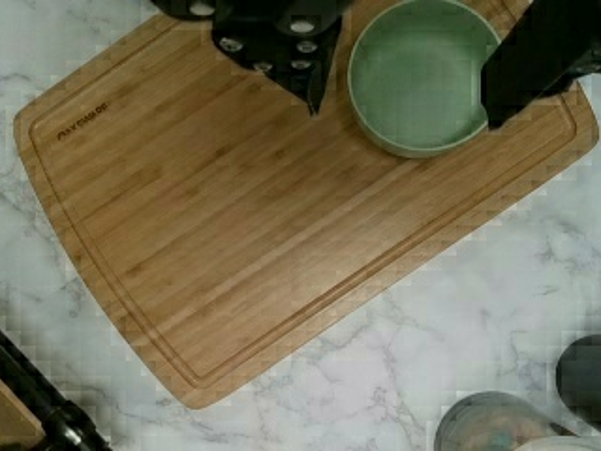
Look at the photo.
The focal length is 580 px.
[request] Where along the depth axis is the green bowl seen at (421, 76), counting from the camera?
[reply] 47.2 cm
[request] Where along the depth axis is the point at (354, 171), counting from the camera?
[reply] 47.6 cm
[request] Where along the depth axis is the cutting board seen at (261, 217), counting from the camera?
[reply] 47.6 cm
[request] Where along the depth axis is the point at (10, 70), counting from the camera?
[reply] 50.0 cm
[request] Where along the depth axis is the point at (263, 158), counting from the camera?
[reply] 47.9 cm
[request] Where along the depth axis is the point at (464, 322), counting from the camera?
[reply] 48.0 cm
